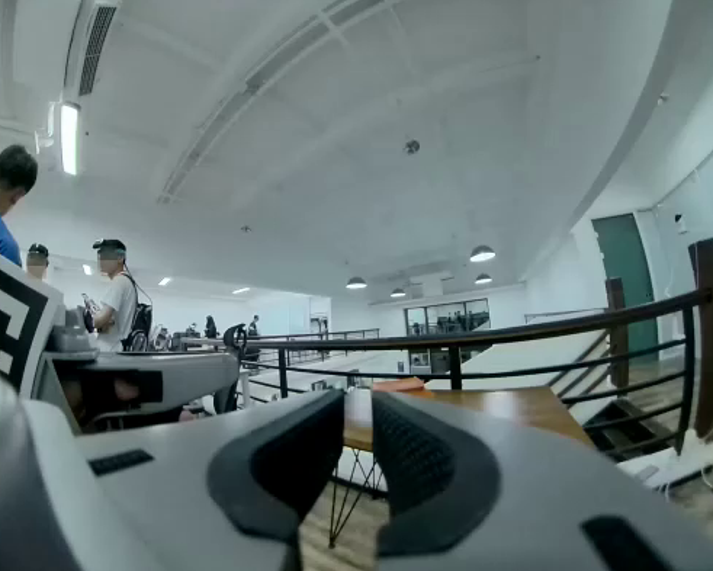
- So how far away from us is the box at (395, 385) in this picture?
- 100 centimeters
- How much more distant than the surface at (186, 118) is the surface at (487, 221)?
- 278 centimeters
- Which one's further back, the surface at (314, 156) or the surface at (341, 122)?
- the surface at (314, 156)
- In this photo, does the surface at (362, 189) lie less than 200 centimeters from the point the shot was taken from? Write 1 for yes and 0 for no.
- 0
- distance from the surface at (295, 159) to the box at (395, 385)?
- 317 centimeters
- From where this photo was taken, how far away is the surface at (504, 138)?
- 240 centimeters
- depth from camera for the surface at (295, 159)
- 289 centimeters
